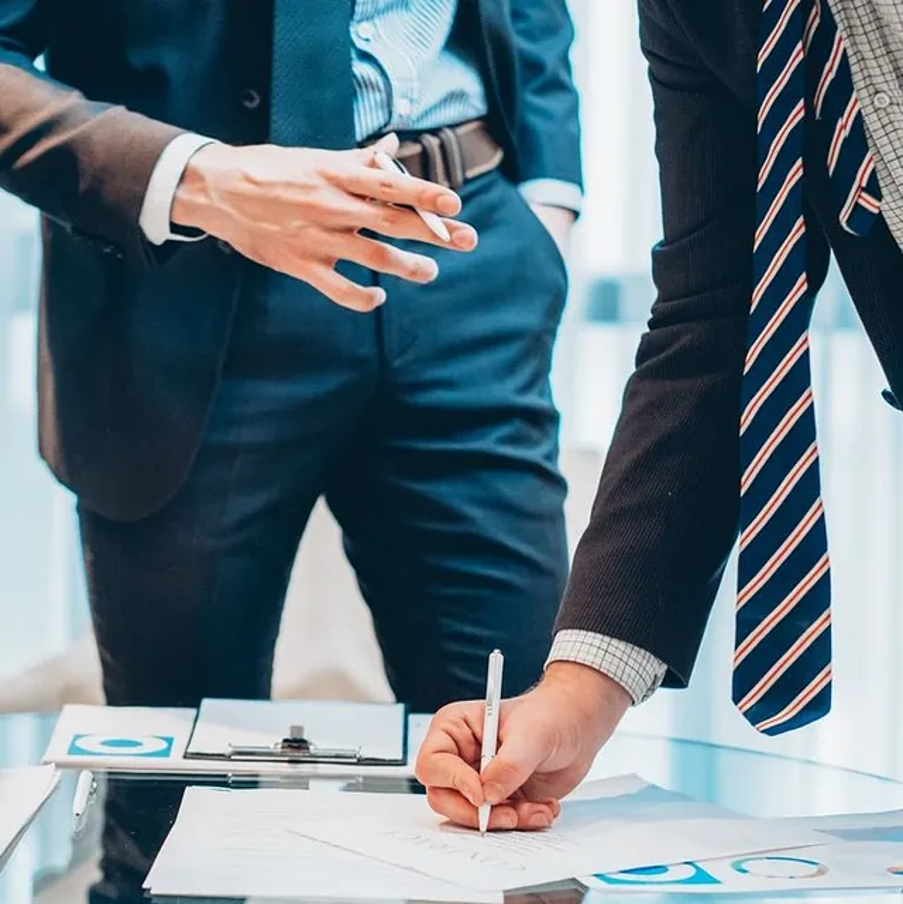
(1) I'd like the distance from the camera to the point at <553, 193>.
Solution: 8.8 ft.
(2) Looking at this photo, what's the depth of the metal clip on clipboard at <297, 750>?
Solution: 6.6 ft.
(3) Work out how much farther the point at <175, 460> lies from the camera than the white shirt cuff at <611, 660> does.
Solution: 1.6 ft.
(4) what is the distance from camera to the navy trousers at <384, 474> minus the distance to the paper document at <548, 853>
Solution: 2.5 ft.
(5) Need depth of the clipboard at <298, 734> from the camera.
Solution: 6.7 ft.
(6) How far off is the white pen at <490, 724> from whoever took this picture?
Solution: 6.0 ft.
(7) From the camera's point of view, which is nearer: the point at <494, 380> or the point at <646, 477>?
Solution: The point at <646, 477>.
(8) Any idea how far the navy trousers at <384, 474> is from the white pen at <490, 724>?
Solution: 2.3 ft.
